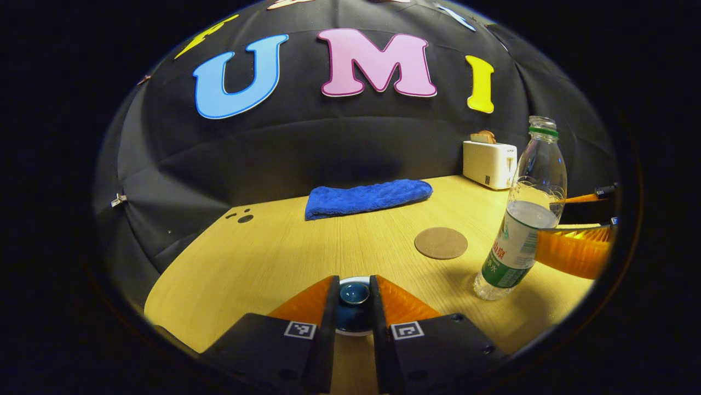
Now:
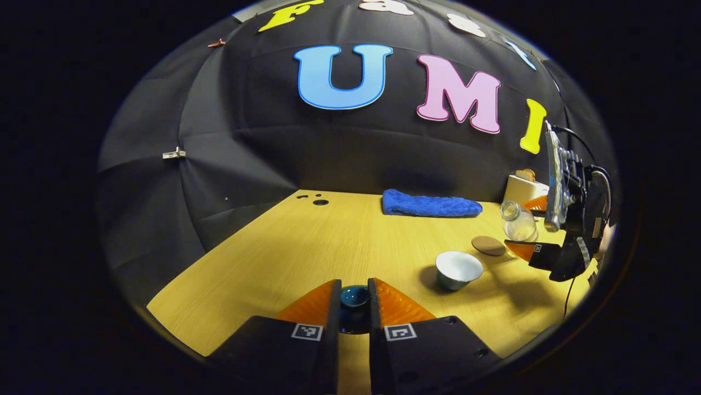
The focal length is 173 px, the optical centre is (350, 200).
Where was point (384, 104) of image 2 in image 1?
[284, 95]
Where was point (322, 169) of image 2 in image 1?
[241, 181]
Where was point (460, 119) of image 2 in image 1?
[380, 88]
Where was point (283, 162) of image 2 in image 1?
[206, 183]
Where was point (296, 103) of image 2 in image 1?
[198, 120]
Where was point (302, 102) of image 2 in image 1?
[201, 117]
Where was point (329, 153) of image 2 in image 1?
[241, 164]
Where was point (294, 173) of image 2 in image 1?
[222, 192]
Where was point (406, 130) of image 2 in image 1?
[315, 116]
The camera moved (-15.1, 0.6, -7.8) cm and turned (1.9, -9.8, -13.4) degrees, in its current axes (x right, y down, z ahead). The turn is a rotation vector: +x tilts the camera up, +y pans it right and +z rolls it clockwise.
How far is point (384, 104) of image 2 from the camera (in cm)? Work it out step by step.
In image 1: (284, 95)
Lens distortion: too large to triangulate
Estimated depth ≈ 48.4 cm
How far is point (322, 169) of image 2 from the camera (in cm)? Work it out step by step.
In image 1: (241, 181)
Lens distortion: too large to triangulate
Estimated depth ≈ 64.5 cm
